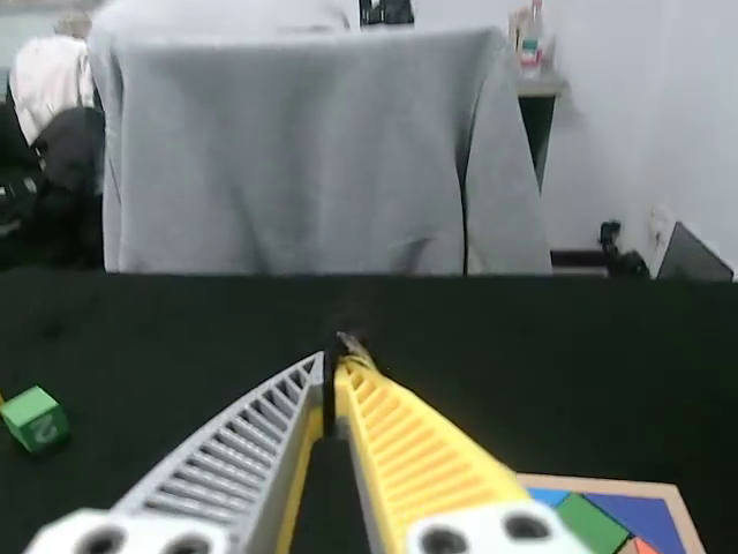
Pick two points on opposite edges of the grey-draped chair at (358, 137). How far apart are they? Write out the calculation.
Physical size ≈ 54.9 cm
Edges: (106, 137), (525, 137)
Apparent size = 525 - 106 = 419 px
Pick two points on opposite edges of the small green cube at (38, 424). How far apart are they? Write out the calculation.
Physical size ≈ 4.6 cm
Edges: (21, 394), (50, 445)
Apparent size = √((50 - 21)² + (445 - 394)²) = 59 px
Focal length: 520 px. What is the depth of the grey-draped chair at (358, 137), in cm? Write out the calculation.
Depth = focal length × physical size / apparent size = 520 × 54.9 / 419 = 68.1 cm
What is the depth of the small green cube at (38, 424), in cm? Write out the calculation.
Depth = focal length × physical size / apparent size = 520 × 4.6 / 59 = 40.5 cm
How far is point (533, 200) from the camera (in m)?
0.718
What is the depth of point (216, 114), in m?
0.635
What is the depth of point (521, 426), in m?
0.377
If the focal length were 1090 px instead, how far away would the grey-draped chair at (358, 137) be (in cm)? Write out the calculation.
Depth = focal length × physical size / apparent size = 1090 × 54.9 / 419 = 142.8 cm
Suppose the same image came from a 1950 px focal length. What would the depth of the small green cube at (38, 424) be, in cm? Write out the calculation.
Depth = focal length × physical size / apparent size = 1950 × 4.6 / 59 = 152.0 cm
